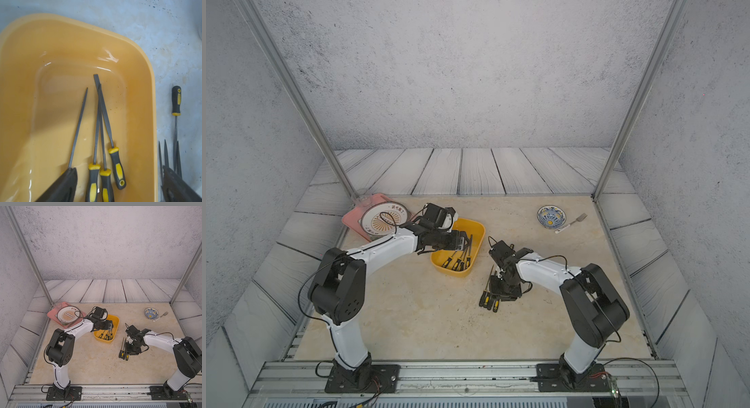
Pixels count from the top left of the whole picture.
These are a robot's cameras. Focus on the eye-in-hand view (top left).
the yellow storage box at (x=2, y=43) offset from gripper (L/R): 9.1 centimeters to the left
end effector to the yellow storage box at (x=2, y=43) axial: 4.0 centimeters
